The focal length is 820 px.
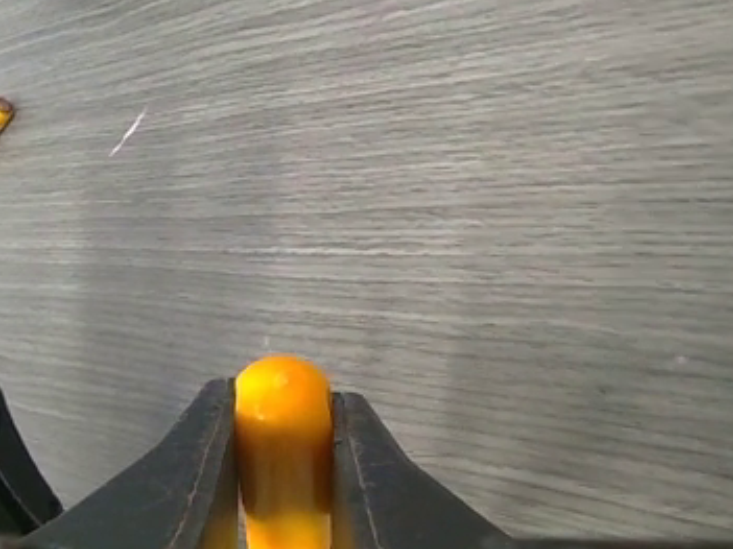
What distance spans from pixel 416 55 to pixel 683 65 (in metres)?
0.071

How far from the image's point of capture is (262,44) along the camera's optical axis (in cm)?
26.4

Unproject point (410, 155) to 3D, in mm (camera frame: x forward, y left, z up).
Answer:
(222, -11, 32)

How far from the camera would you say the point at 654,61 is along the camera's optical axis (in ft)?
0.604

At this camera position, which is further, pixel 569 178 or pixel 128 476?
pixel 569 178

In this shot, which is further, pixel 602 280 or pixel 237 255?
pixel 237 255

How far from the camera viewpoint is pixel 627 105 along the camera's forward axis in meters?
0.186

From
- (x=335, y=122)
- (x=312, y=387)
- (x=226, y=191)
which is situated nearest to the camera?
(x=312, y=387)

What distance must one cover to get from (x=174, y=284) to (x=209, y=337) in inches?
1.07

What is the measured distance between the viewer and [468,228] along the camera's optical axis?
20.7 cm

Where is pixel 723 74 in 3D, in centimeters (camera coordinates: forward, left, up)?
(17.5, -7.3, 4.1)

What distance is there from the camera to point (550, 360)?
18.9 cm

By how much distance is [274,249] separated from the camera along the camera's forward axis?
0.249m

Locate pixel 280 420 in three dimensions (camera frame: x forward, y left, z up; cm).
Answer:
(12.7, 1.4, -2.3)

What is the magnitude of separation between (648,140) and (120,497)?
13.9 centimetres

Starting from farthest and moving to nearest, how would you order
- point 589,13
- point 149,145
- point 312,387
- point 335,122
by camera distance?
1. point 149,145
2. point 335,122
3. point 589,13
4. point 312,387

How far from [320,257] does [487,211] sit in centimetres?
5.5

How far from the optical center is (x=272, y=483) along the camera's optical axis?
0.132m

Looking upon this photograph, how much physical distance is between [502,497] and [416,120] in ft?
0.327

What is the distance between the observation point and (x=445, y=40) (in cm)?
22.0

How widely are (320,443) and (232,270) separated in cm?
13.7

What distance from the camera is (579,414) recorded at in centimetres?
18.3

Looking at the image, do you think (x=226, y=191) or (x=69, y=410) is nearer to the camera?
(x=226, y=191)
